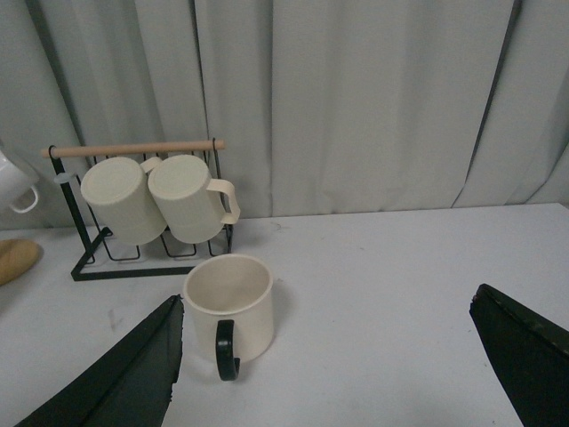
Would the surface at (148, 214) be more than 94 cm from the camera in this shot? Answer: Nope.
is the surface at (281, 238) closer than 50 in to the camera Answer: Yep.
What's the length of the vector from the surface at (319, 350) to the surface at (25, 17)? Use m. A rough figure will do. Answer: Approximately 0.55 m.
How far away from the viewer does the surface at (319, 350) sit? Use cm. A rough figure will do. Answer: Approximately 41 cm.
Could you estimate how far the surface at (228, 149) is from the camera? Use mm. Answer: Approximately 563 mm.
